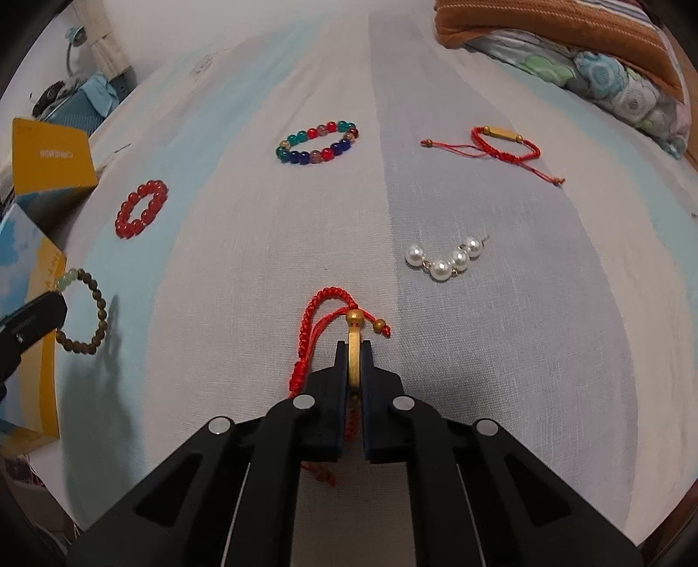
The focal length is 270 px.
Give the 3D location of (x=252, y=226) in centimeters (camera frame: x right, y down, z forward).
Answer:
(-6.7, -3.7, 16.2)

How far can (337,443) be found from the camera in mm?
65

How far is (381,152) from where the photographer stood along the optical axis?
18.9 cm

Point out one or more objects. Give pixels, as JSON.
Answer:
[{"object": "short pearl strand", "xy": [440, 270]}, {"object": "red cord bracelet", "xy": [322, 324]}]

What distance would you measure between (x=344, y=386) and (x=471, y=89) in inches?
15.67

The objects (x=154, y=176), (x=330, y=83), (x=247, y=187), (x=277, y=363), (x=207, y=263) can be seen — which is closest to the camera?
(x=277, y=363)

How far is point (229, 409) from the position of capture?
10.8 cm

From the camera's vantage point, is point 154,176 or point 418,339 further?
point 154,176

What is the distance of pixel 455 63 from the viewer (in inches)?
14.39

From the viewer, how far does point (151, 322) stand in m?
0.134

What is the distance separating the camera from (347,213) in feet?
0.521

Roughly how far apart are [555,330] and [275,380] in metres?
0.144

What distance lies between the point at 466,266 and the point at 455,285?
1.2 centimetres

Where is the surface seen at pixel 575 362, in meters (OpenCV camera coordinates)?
(0.117, 0.042, 0.103)

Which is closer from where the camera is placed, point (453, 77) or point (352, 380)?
point (352, 380)

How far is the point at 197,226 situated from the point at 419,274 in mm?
157

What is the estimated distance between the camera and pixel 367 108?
24.1cm

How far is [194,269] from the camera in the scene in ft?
0.491
